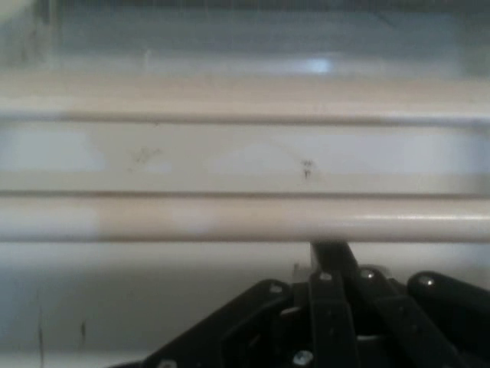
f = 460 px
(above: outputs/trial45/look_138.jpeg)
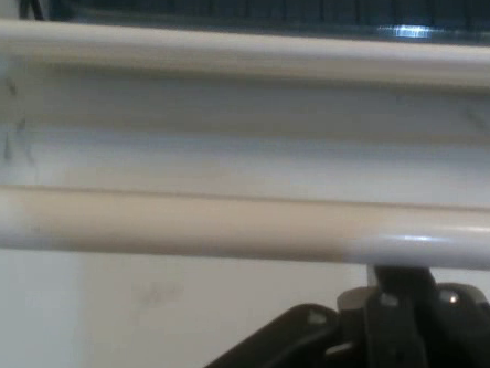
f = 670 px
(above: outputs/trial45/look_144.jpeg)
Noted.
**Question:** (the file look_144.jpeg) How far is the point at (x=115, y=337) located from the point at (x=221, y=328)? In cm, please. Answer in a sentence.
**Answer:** That's roughly 5.4 centimetres.

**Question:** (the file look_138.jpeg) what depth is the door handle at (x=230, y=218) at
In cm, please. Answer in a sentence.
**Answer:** I'd say 15.0 centimetres.

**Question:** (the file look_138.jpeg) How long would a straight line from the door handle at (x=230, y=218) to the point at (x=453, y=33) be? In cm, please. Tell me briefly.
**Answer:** Just about 33.4 centimetres.

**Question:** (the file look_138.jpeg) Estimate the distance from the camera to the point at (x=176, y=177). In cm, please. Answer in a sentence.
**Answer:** The point at (x=176, y=177) sits about 31.8 centimetres away.

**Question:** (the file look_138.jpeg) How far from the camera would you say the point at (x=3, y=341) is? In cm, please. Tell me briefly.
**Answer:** 26.0 centimetres from the camera.

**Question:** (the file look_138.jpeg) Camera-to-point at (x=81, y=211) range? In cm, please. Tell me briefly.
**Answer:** 14.9 centimetres.

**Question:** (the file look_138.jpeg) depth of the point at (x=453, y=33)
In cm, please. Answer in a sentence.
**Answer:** Its depth is about 39.5 centimetres.

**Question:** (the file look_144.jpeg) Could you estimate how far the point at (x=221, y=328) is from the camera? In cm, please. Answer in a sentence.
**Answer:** Its depth is about 35.2 centimetres.

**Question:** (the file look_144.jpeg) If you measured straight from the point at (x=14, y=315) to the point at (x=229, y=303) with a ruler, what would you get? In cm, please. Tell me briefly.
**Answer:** Just about 11.0 centimetres.

